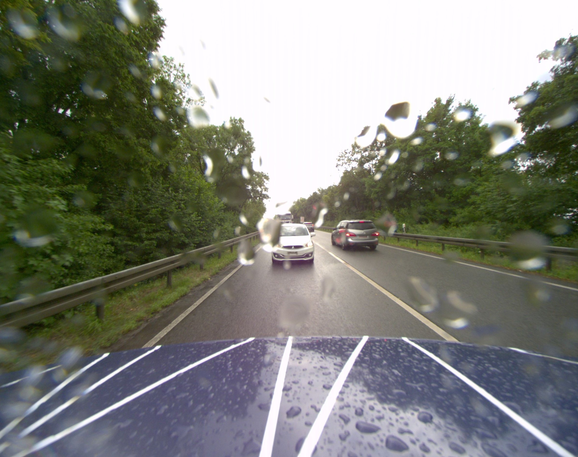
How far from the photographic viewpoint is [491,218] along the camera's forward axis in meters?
10.4

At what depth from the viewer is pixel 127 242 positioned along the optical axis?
7.14 metres

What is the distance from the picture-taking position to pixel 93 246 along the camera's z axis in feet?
16.7

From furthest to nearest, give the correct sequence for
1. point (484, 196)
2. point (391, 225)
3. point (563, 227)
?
point (391, 225), point (484, 196), point (563, 227)

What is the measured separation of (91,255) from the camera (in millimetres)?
4816

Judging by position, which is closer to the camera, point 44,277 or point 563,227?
point 44,277

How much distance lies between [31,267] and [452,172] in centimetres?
2297

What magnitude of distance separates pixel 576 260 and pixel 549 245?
4251 millimetres

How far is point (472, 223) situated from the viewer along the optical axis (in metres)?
13.6

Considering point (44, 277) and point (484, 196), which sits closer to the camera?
point (44, 277)

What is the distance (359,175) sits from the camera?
3288cm

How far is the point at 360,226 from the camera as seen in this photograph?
9.82 meters

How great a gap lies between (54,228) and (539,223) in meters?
15.0

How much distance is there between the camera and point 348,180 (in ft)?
91.1

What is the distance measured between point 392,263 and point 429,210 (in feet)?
38.9

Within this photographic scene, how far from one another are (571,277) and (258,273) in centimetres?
851

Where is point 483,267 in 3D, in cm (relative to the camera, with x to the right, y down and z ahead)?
(653, 129, 737)

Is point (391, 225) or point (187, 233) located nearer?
point (187, 233)

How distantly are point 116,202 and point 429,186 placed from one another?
60.7ft

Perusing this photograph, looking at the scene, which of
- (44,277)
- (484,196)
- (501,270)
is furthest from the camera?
(484,196)

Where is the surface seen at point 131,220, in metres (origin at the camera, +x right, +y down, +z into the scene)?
(-5.11, -0.26, 7.23)

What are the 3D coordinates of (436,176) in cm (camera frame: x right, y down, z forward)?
(1179, -415, 1743)

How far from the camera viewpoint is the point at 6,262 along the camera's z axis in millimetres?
3208
